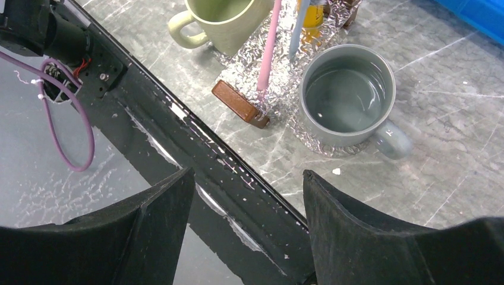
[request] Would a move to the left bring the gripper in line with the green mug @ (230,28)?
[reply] yes
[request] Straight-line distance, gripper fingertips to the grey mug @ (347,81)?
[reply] 226 mm
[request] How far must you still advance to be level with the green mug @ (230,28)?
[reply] 204 mm
